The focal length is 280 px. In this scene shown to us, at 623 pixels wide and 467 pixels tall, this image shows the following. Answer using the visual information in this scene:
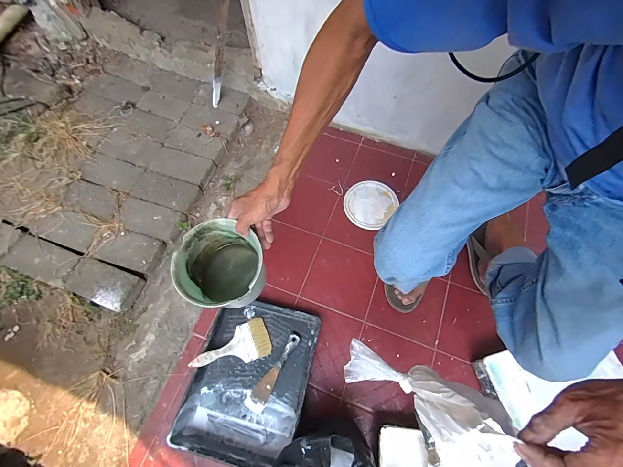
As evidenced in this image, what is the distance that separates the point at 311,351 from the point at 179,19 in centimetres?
141.1

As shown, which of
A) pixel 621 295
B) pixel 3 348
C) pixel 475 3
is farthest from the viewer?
pixel 3 348

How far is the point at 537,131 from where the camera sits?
0.373 m

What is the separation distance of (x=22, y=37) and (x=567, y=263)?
188.9cm

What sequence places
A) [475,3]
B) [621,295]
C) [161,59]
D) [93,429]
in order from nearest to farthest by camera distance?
1. [475,3]
2. [621,295]
3. [93,429]
4. [161,59]

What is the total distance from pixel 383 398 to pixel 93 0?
1.758 meters

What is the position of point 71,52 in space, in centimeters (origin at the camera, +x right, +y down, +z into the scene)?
(-100.7, -76.2, 117.0)

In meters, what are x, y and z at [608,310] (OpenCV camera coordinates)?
(0.433, 0.112, 0.405)

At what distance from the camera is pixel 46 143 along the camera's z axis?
972 mm

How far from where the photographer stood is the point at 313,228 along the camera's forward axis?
906 mm

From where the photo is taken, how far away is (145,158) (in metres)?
0.990

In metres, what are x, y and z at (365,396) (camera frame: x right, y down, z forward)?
(0.141, 0.424, 0.723)

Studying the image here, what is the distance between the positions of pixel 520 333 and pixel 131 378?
2.989ft

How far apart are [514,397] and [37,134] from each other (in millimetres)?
1710

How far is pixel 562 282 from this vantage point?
44.3 cm

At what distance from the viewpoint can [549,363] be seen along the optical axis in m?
0.453

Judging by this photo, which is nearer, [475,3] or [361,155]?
[475,3]

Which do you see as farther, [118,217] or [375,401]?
[118,217]

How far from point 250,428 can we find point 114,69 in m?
1.432

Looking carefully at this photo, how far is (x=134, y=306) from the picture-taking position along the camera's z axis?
0.822 meters

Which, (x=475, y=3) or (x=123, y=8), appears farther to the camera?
(x=123, y=8)

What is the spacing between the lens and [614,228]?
1.291 ft

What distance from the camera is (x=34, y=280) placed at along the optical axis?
0.845 m
